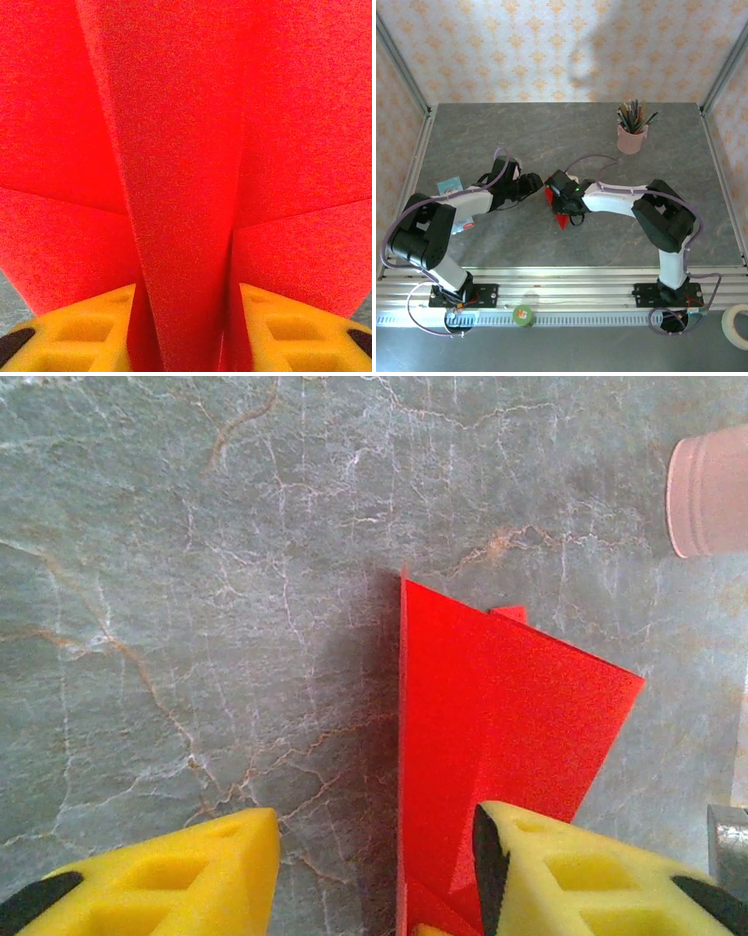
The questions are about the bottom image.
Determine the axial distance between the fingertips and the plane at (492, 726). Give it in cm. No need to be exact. 7 cm
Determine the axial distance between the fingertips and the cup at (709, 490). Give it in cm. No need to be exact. 27 cm
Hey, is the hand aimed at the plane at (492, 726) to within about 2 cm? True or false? False
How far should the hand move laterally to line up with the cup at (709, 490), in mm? Right 233 mm
